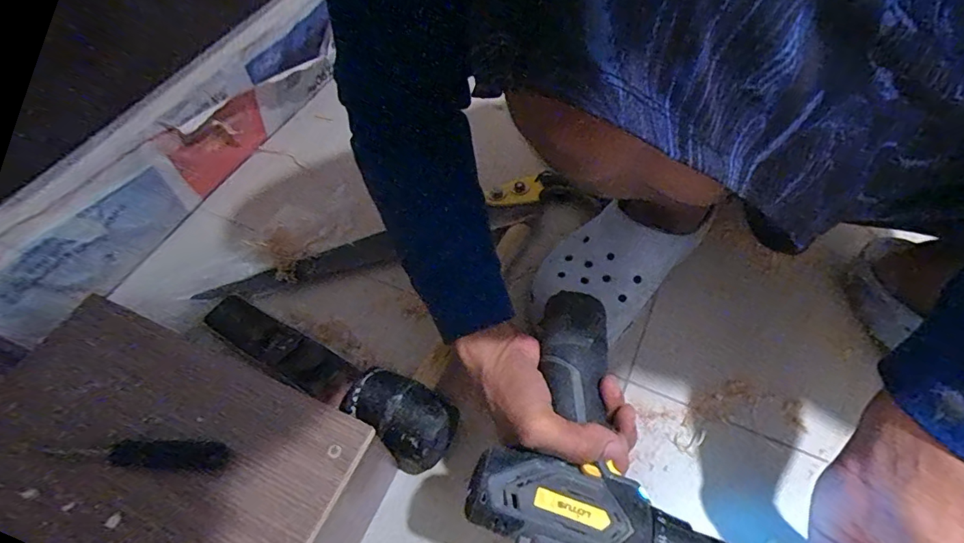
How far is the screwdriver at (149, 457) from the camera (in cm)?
34.0
